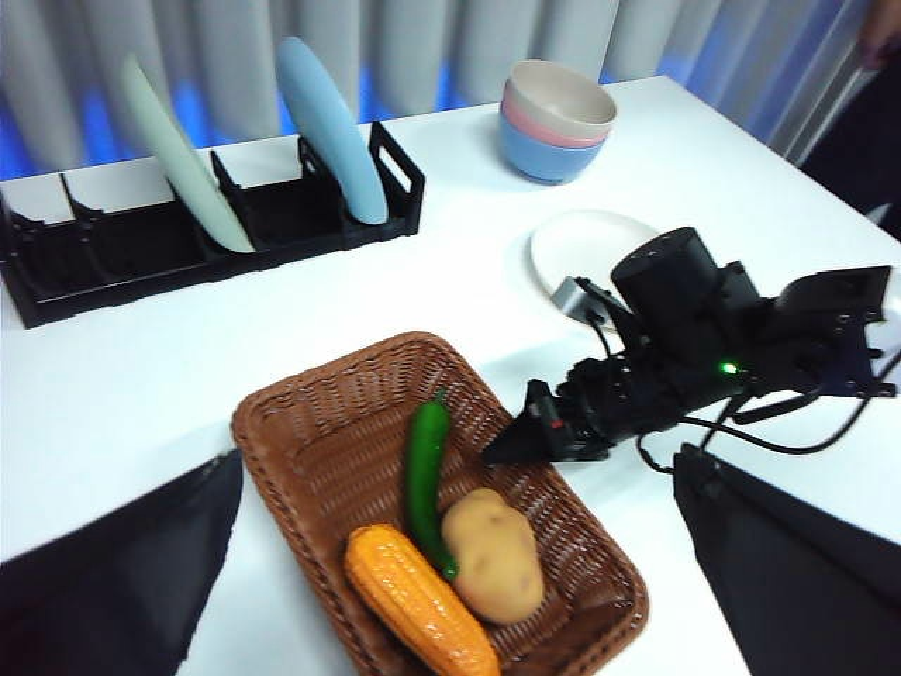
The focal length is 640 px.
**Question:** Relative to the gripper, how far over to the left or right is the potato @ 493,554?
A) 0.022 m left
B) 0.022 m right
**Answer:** B

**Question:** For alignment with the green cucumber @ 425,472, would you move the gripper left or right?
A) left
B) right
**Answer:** A

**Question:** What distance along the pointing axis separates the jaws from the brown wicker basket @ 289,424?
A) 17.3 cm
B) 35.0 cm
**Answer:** B

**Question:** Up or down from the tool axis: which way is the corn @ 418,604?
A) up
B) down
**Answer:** B

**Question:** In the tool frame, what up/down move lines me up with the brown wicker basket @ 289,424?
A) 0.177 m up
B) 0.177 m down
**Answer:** B

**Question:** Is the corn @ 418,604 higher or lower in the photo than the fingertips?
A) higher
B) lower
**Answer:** B

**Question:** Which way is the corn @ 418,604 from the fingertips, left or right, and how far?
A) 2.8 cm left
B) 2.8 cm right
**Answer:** A

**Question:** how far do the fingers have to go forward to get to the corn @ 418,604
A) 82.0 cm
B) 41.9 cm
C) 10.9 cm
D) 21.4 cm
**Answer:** D

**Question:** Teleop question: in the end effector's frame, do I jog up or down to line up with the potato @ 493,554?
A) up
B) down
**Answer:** B

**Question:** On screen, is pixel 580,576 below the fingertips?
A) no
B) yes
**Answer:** B

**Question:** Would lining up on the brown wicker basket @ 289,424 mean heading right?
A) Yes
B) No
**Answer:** B

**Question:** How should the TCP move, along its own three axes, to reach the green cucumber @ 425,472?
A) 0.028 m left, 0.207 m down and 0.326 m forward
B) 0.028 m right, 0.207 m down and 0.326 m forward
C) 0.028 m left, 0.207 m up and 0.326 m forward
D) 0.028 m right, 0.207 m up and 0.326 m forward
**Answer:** A

